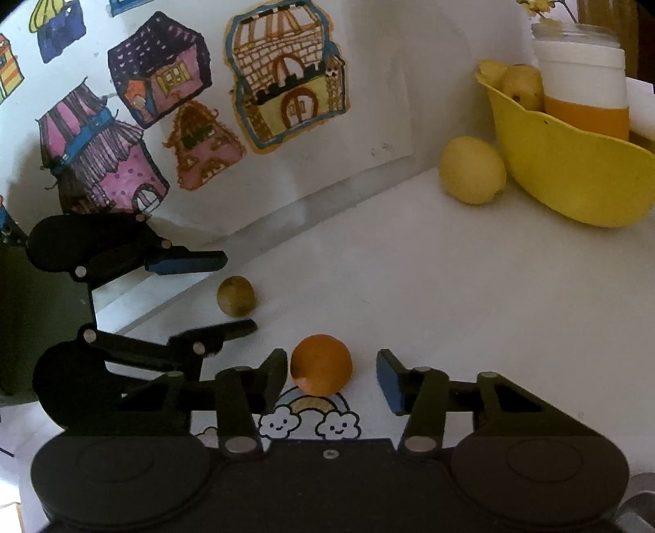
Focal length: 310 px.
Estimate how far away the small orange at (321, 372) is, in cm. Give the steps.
Physical span ≈ 3.2 cm
Endpoints: (321, 334), (321, 395)
Apparent span = 395 - 334 = 61 px
Distance = focal length · physical span / apparent span = 310 · 3.2 / 61 = 16.3 cm
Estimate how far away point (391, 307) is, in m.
0.191
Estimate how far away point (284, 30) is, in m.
0.145
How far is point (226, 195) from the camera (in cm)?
20.0
